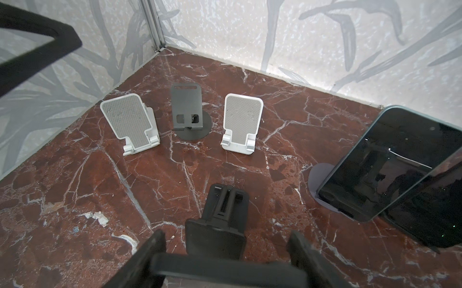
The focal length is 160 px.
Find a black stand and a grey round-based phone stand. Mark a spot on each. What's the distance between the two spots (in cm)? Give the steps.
Black stand: at (191, 119), depth ≈ 31.7 cm
Grey round-based phone stand: at (321, 169), depth ≈ 30.9 cm
Difference across the image ≈ 26.4 cm
Depth difference = 31.7 - 30.9 = 0.8 cm
Total distance = √(difference across the image² + depth difference²) = √(26.4² + 0.8²) = 26.4 cm
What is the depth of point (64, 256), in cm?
24.3
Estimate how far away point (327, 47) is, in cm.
39.2
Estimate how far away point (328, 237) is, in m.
0.252
